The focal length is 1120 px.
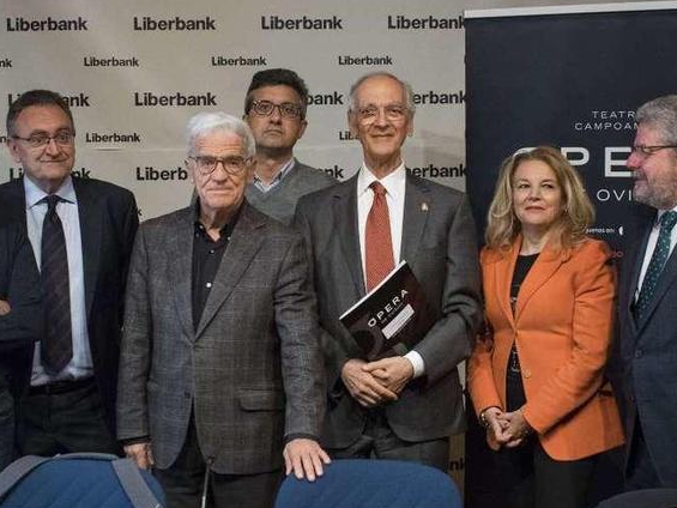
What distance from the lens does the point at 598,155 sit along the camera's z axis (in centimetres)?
389

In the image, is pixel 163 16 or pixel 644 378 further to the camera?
pixel 163 16

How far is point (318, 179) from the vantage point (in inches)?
152

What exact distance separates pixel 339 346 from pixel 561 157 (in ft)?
2.98

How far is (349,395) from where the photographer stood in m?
3.29

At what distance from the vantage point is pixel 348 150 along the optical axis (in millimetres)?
4859

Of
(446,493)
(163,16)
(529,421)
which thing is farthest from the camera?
(163,16)

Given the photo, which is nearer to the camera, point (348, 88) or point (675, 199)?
point (675, 199)

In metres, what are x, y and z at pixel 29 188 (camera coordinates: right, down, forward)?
(-0.98, -0.21, 3.54)

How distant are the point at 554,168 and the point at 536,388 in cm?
67

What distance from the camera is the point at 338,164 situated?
4858 millimetres

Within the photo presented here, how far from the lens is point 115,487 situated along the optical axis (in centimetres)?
272

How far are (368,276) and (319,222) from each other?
0.74 ft

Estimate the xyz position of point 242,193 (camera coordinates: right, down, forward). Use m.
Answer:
(-0.27, -0.17, 3.14)

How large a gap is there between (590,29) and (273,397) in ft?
5.76

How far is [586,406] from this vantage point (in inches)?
134

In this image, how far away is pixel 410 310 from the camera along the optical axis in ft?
10.5

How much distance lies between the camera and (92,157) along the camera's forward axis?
4806 millimetres

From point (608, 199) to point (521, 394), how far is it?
34.8 inches

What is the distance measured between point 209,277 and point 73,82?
2.03m

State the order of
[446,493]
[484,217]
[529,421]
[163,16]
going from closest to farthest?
[446,493], [529,421], [484,217], [163,16]

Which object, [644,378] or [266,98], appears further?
[266,98]

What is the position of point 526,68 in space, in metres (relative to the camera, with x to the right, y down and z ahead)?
(0.65, -0.64, 3.92)
